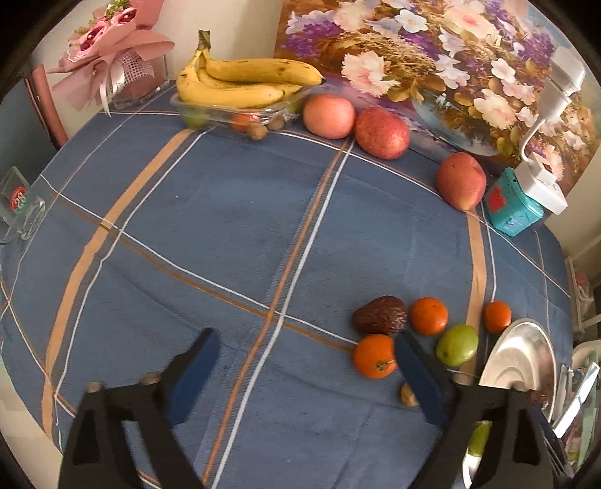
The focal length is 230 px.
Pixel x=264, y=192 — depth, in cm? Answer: Approximately 23.4 cm.
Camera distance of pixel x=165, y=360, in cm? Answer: That's 15.7 cm.
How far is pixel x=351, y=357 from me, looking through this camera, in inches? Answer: Looks like 7.1 in.
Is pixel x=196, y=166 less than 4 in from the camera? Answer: No.
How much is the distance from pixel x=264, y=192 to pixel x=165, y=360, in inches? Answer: The distance is about 7.5 in.
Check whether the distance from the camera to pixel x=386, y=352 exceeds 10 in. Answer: No.
